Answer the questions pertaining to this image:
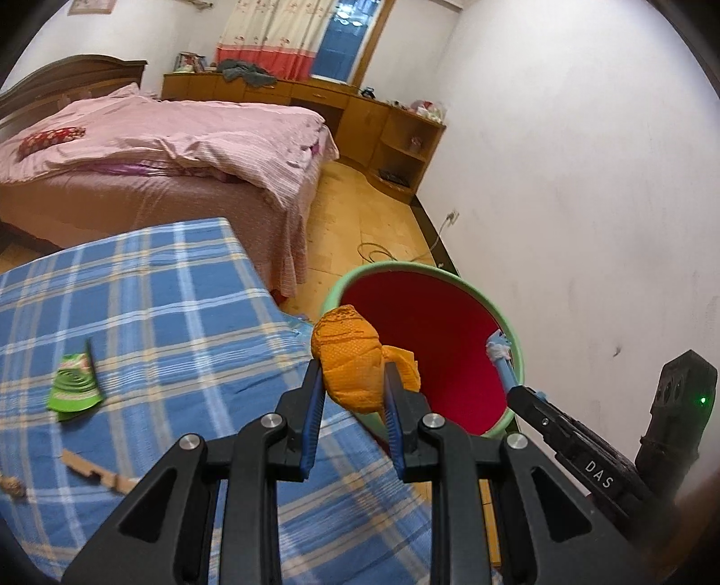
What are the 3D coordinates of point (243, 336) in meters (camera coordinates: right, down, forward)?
(-0.100, 0.035, 0.229)

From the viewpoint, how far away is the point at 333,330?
12.0 cm

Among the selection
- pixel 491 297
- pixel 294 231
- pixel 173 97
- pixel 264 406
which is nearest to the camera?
pixel 264 406

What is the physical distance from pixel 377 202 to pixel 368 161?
0.765 meters

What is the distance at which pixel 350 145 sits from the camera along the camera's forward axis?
2.595 metres

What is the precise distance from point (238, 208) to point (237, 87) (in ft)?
8.723

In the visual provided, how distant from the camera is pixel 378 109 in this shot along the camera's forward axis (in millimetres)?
2277

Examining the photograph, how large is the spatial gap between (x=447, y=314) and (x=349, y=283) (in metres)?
0.166

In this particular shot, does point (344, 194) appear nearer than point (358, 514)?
No

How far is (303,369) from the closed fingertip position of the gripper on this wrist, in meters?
0.107

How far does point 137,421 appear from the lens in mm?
138

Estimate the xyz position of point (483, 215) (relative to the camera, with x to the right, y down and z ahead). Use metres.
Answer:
(0.653, -0.420, 1.274)

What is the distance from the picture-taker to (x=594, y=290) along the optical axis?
60.4cm

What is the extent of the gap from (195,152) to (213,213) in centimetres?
19.0

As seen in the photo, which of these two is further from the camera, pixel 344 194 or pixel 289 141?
pixel 344 194

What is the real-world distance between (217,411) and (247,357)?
0.181ft

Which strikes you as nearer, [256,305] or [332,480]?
[332,480]

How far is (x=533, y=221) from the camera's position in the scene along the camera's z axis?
0.923m

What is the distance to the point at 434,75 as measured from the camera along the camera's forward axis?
2.305 metres

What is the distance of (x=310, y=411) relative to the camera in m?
0.082

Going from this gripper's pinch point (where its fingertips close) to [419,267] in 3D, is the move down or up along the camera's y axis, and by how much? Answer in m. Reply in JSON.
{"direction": "up", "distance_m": 0.074}

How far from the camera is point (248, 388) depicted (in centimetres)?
19.5

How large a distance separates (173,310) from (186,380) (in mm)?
77

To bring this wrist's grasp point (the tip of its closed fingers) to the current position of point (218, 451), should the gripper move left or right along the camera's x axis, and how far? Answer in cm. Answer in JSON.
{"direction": "left", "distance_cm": 4.0}

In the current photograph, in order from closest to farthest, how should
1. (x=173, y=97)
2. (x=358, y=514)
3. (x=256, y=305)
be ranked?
(x=358, y=514) → (x=256, y=305) → (x=173, y=97)

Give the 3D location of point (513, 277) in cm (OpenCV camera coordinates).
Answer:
(64.0, -8.0, 100.3)

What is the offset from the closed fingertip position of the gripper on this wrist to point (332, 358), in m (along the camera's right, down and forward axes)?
(-0.009, -0.010, -0.020)
